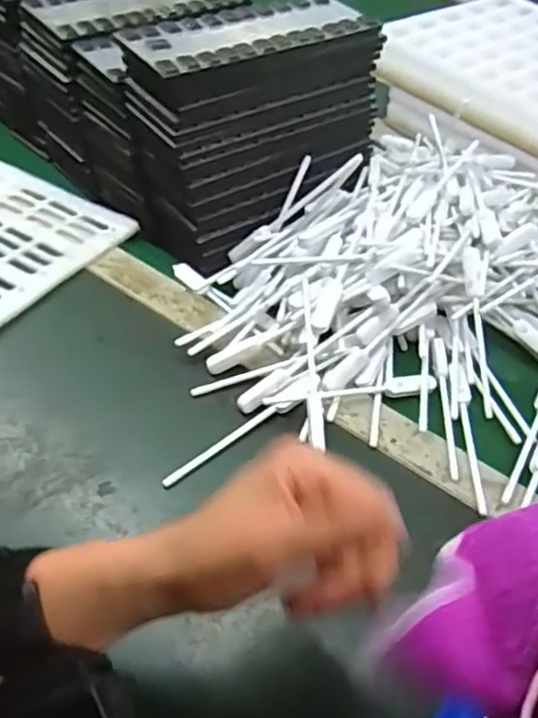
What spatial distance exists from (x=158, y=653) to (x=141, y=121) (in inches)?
15.57

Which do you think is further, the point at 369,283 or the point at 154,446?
the point at 369,283

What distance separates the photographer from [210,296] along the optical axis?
0.579m

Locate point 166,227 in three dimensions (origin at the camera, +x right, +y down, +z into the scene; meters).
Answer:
(-0.090, -0.117, 0.603)

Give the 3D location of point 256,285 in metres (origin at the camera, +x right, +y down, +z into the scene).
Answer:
(-0.009, -0.063, 0.568)

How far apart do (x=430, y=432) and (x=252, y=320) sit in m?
0.173

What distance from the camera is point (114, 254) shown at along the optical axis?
0.623 m

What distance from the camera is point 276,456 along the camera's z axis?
11.79 inches

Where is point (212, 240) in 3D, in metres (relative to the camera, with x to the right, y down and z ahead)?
(-0.046, -0.102, 0.577)

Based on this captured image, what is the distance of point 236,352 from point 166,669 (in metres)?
0.239

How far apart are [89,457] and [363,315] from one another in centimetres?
23.3

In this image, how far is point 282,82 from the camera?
20.73 inches

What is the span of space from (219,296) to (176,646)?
0.301 meters

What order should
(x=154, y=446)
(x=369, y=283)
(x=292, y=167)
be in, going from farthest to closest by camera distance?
(x=292, y=167) > (x=369, y=283) > (x=154, y=446)

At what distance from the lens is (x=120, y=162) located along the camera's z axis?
0.604m

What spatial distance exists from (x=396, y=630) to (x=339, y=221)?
39.3 centimetres

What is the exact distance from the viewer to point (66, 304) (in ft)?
1.876

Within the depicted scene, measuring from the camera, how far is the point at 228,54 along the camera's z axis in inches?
19.36

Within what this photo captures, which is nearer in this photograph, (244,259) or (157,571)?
(157,571)

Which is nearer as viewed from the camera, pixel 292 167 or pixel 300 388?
pixel 300 388

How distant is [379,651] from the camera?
0.235m

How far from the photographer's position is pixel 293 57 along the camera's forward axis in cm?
51.7

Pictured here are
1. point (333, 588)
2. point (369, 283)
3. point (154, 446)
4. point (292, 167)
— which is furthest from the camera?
point (292, 167)
